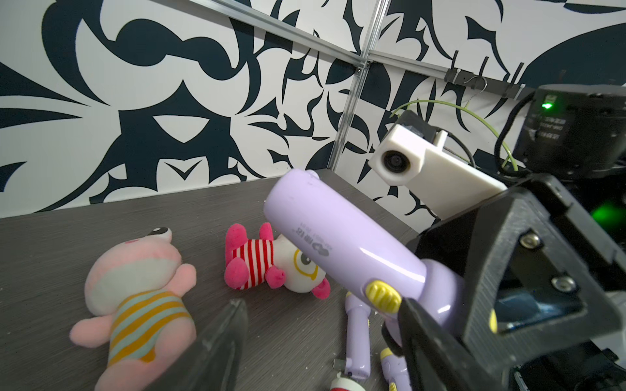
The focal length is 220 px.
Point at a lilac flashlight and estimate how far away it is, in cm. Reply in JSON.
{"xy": [342, 239], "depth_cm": 10.5}
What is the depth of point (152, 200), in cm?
50.5
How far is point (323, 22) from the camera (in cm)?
66.1
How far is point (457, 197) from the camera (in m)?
0.159
